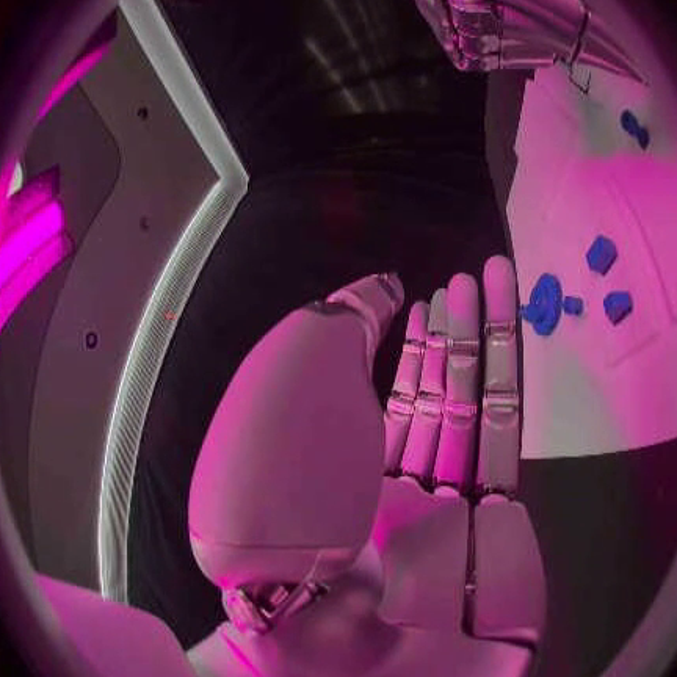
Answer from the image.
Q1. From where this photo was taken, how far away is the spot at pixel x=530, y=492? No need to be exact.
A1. Approx. 18 cm

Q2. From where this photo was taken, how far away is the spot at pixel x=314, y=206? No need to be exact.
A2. Approx. 102 cm

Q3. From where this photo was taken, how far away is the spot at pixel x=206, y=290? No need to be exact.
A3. Approx. 116 cm

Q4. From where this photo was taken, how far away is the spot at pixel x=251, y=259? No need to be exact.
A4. Approx. 107 cm

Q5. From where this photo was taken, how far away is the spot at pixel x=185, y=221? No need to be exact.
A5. Approx. 115 cm

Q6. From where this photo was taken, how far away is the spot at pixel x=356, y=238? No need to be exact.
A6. Approx. 85 cm

